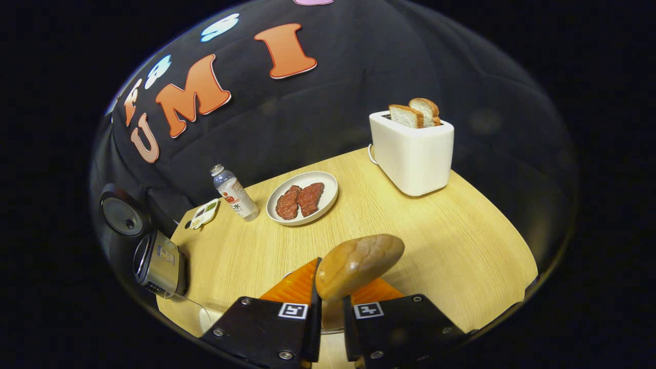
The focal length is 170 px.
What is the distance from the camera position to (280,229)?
0.37 m

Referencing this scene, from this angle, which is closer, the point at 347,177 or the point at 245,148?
the point at 347,177

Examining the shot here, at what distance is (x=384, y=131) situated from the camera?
0.31 metres

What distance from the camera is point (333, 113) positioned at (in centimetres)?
53.3

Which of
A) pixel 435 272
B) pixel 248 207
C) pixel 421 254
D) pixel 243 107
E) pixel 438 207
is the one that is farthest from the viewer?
pixel 243 107

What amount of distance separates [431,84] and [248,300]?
2.728 feet

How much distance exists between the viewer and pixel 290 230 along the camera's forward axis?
355 millimetres

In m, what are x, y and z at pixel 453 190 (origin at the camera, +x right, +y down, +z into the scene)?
(0.280, 0.006, 0.290)

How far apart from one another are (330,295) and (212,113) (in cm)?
69.2

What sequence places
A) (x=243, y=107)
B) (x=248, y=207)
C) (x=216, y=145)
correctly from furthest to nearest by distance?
(x=216, y=145)
(x=243, y=107)
(x=248, y=207)

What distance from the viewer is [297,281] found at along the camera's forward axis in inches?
3.94

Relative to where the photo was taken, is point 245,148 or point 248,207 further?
point 245,148

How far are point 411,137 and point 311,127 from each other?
41.1 centimetres

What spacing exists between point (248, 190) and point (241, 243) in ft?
0.97

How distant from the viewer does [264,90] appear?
1.456 feet

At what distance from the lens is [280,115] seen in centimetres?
51.3

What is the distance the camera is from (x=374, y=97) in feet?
1.66

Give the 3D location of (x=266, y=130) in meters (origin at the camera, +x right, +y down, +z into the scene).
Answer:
(-0.228, -0.242, 0.539)

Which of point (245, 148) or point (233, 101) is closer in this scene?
point (233, 101)

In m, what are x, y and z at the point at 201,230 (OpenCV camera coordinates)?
(-0.485, 0.181, 0.469)

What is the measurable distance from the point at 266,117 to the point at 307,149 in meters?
0.21

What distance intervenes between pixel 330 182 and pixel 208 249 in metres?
0.44

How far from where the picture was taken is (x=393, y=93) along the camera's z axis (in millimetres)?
495
